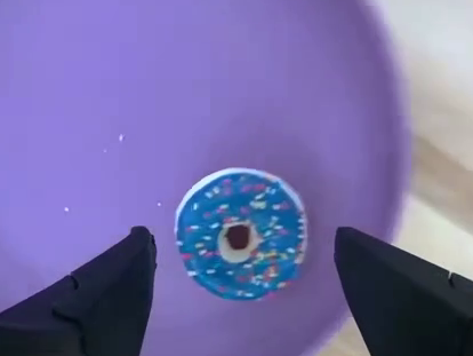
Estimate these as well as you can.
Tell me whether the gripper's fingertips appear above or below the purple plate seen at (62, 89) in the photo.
In the photo, the gripper's fingertips are below the purple plate seen at (62, 89).

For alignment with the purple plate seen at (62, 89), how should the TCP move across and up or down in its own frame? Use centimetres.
Move the gripper 6.9 centimetres left and 3.7 centimetres up.

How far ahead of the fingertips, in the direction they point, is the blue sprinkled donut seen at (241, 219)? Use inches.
0.9 inches more.

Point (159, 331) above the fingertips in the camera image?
No.

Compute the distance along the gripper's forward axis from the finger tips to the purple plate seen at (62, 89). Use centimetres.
4.8 centimetres.

